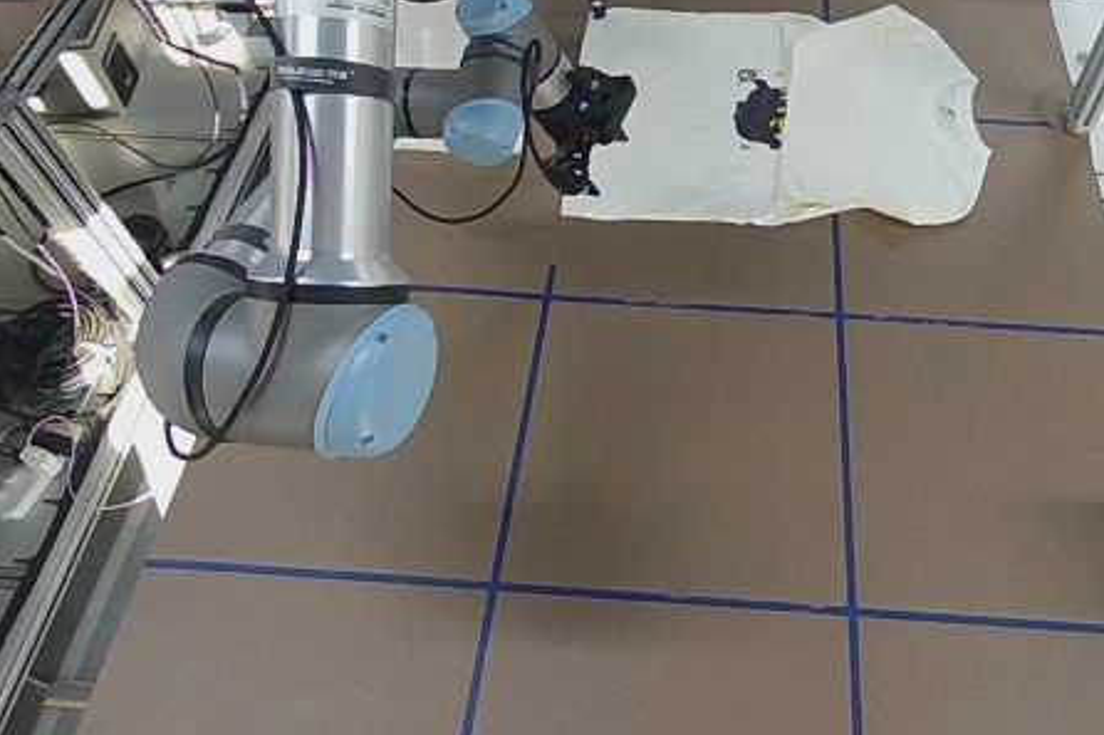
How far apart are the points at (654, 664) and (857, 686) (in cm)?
21.4
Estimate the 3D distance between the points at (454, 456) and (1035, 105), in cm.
106.5
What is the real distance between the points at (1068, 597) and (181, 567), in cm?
99.3
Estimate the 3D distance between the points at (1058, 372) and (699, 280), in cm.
48.6
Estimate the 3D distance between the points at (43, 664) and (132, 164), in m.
1.29
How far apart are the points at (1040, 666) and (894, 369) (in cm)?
39.0
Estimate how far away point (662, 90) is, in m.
1.50
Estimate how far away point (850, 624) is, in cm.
100.0
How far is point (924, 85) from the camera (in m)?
1.50
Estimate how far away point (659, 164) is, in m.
1.39
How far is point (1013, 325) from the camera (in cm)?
123.1
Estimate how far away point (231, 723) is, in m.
0.94
